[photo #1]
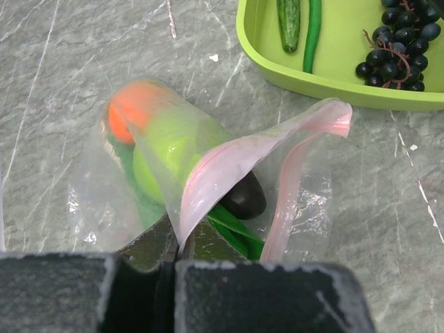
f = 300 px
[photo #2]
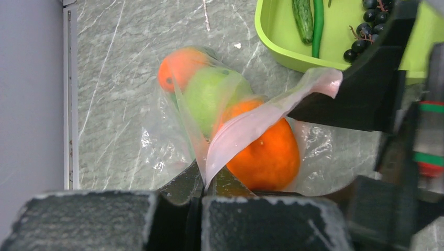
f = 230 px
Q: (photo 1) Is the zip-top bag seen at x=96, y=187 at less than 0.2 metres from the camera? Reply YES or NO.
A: NO
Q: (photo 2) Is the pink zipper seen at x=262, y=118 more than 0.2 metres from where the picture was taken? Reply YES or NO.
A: NO
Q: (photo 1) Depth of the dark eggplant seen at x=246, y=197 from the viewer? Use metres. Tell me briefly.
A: That's 0.268 metres.
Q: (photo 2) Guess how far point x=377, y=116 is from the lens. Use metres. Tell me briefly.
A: That's 0.170 metres.
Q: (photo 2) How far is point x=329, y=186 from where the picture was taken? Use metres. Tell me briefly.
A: It's roughly 0.320 metres from the lens.
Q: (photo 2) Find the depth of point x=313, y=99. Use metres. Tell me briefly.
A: The camera is 0.182 metres from point x=313, y=99.
